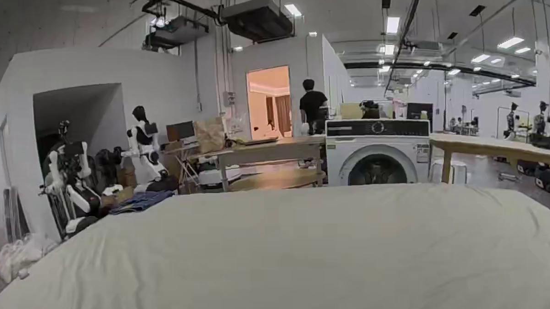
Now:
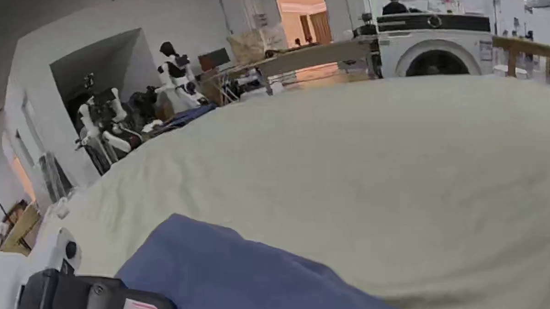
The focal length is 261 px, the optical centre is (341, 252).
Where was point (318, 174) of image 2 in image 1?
[245, 307]
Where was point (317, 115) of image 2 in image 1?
[255, 234]
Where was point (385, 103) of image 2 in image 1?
[316, 225]
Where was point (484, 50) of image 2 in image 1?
[421, 153]
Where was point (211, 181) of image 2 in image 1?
[161, 295]
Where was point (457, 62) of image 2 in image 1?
[396, 164]
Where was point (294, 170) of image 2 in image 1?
[228, 299]
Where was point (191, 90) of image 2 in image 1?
[154, 160]
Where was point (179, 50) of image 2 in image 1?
[150, 117]
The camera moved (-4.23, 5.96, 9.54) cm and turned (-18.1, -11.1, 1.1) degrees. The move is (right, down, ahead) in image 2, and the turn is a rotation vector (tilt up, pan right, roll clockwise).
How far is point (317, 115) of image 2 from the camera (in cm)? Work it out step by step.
In image 1: (255, 234)
Lens distortion: too large to triangulate
Estimated depth ≈ 53.2 cm
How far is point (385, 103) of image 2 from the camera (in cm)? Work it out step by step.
In image 1: (316, 225)
Lens distortion: too large to triangulate
Estimated depth ≈ 52.6 cm
